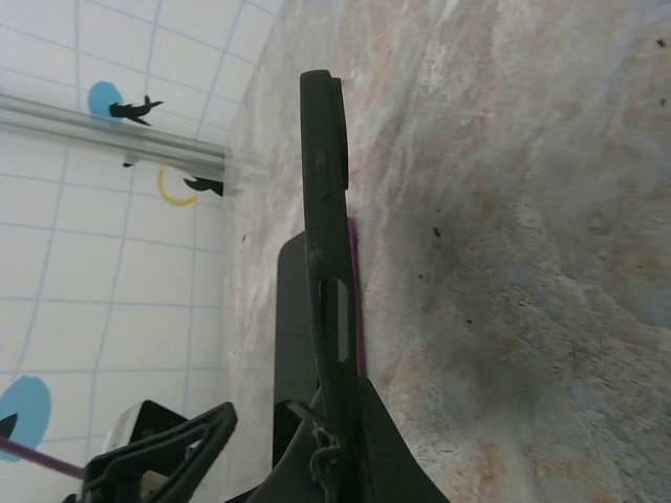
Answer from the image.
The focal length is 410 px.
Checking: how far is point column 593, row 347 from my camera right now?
104 millimeters

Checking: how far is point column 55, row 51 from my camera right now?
473 millimeters

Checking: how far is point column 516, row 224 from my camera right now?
130 millimeters

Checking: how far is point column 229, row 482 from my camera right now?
375 millimeters

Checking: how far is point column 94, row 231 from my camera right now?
541 millimeters

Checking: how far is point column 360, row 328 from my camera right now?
205 millimeters

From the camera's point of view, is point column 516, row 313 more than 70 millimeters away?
yes

